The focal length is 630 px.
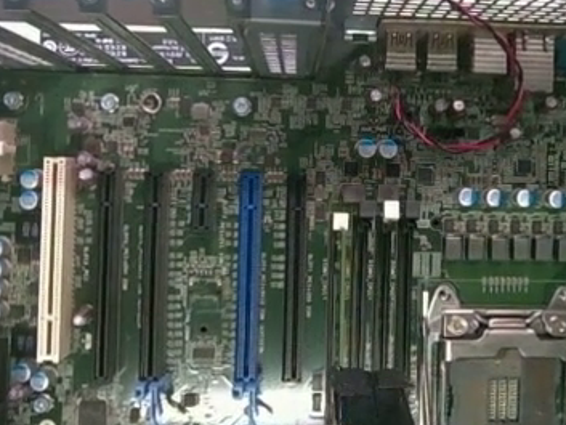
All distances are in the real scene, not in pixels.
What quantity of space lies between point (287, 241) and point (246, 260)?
0.79 inches

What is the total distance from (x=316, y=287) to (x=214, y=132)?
8.4 centimetres

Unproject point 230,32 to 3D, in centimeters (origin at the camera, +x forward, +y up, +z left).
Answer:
(19.5, 5.6, 1.6)

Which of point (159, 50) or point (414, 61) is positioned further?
point (414, 61)

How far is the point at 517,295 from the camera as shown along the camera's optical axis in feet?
0.94

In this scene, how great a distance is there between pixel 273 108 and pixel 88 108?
0.270 ft

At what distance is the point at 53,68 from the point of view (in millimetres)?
278

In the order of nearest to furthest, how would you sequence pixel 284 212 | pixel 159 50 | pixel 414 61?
pixel 159 50, pixel 414 61, pixel 284 212

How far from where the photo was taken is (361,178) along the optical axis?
28.5 centimetres

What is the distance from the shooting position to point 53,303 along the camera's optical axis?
278 mm

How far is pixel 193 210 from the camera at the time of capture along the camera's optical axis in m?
0.28

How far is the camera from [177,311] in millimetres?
292

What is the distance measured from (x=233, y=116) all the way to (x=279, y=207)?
4.6 centimetres

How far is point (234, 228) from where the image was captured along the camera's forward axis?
288 mm

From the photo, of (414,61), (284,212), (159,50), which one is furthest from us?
(284,212)

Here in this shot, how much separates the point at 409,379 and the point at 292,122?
12.8 cm

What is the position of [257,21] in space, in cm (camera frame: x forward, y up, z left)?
(17.5, 5.4, 0.7)

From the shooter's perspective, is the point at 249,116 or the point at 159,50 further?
the point at 249,116

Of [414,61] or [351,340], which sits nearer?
[414,61]

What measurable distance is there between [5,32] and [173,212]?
0.11m

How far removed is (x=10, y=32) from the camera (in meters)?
0.21

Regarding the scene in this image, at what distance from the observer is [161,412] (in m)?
0.29

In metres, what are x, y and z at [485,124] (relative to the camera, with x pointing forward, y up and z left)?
(0.283, 0.041, -0.093)
